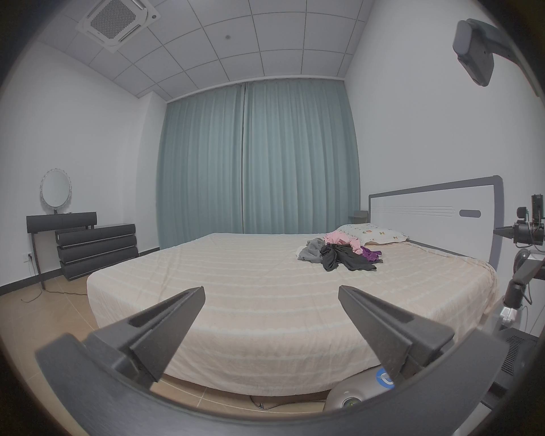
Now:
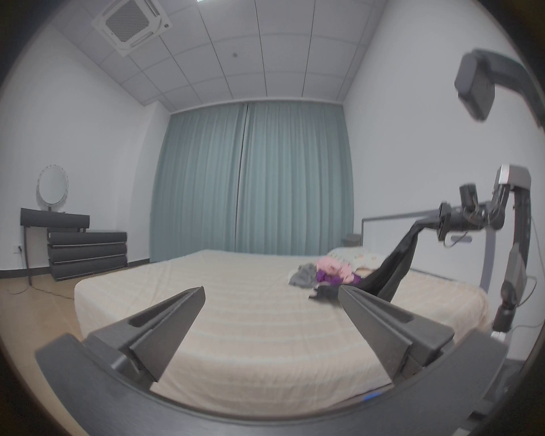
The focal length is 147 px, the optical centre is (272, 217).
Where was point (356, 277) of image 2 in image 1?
[365, 250]
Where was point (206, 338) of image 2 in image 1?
[218, 313]
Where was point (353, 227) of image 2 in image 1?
[360, 204]
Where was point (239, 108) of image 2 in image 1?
[237, 90]
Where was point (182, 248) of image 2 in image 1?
[191, 235]
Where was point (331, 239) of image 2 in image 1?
[339, 216]
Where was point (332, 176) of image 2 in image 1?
[337, 153]
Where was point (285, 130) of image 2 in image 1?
[286, 108]
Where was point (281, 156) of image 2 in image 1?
[283, 135]
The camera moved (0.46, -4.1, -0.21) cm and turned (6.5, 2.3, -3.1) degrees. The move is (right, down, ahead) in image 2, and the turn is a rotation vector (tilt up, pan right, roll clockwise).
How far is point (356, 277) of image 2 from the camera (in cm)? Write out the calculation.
In image 1: (365, 250)
Lens distortion: too large to triangulate
Estimated depth ≈ 75.2 cm
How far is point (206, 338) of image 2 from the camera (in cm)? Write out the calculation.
In image 1: (218, 313)
Lens distortion: too large to triangulate
Estimated depth ≈ 33.0 cm
